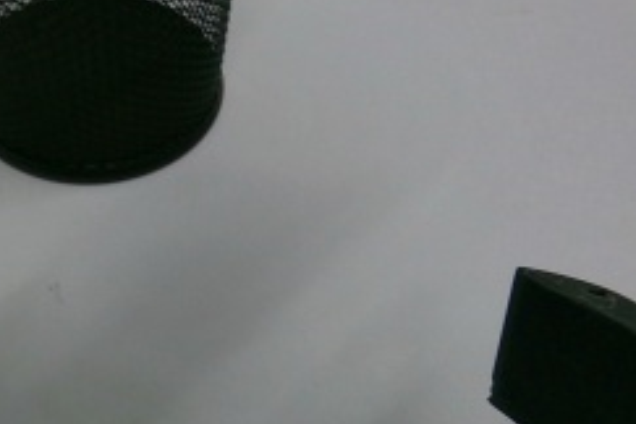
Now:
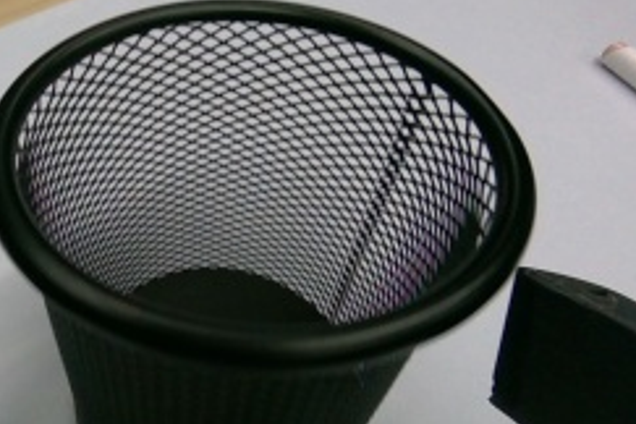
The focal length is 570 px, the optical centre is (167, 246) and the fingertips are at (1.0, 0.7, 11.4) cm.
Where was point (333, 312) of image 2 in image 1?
[200, 22]
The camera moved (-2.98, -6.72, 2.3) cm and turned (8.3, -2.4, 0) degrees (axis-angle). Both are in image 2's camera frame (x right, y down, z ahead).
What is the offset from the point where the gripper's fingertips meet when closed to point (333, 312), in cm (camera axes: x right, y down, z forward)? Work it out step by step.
Match in image 1: (200, 22)
Lens distortion: small
With the camera's turn undone = (200, 22) rotated by (-8.3, 2.4, 0) degrees = (222, 112)
Shift in y = 112 - 312 = -200 px
Pixels from centre = 112 - 246 = -134 px
Depth = (focal length · move down - pixels from centre · move ahead) / shift = (570 · (-6.72) - (-134) · 2.3) / (-200) = (-3830.4 - (-308.2)) / (-200) = -3522.2 / (-200) = 17.6 cm
Right of the camera = (x - centre x) · depth / focal length = (333 - 167) · 17.6 / 570 = 5.1 cm
Down from the camera = (y - centre y) · depth / focal length = (312 - 246) · 17.6 / 570 = 2.0 cm
From the fingertips = (right, down, depth) - fingertips = (5.1, 2.0, 17.6) - (1.0, 0.7, 11.4) = (4.1, 1.3, 6.2) cm
Is that point where the fingertips would close? no
